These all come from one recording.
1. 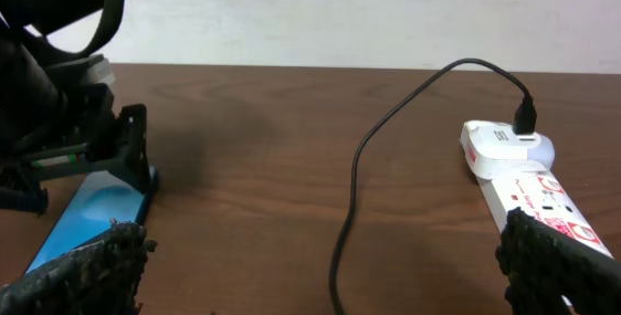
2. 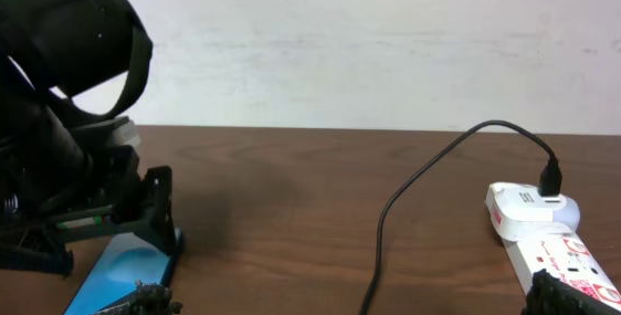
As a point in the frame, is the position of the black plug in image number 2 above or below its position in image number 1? below
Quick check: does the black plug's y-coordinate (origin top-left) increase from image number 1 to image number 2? yes
